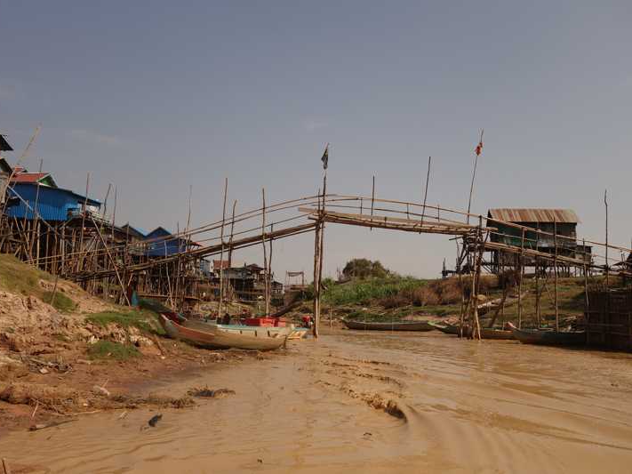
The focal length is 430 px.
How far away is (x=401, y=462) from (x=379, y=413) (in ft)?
7.02

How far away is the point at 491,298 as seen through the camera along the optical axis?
31308 millimetres

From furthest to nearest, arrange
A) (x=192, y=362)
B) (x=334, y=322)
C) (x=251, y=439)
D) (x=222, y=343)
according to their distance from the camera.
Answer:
1. (x=334, y=322)
2. (x=222, y=343)
3. (x=192, y=362)
4. (x=251, y=439)

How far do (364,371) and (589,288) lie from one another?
14945 millimetres

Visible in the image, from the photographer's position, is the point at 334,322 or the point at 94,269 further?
the point at 334,322

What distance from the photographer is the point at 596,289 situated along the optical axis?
18.0 meters

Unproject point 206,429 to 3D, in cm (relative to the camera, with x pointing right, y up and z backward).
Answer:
(-136, -240, -543)

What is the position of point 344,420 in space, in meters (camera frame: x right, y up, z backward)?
(0.40, -2.55, -6.03)

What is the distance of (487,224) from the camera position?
39.8 metres

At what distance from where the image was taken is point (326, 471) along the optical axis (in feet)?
13.6

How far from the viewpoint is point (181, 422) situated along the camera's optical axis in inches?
225

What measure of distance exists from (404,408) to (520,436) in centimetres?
173

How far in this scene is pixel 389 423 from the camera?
19.5 feet

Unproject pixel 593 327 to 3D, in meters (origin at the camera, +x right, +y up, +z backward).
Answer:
(11.43, -3.74, -17.54)

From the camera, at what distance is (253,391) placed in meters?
7.92

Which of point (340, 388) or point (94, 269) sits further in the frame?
point (94, 269)

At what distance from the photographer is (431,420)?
598cm

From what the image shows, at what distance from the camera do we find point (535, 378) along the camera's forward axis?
10.1 metres

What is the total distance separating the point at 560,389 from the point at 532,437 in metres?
4.19

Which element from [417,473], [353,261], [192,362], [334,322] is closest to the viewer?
[417,473]

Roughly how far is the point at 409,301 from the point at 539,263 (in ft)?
34.4

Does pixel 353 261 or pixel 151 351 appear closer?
pixel 151 351

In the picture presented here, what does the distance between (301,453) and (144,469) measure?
1.55 metres
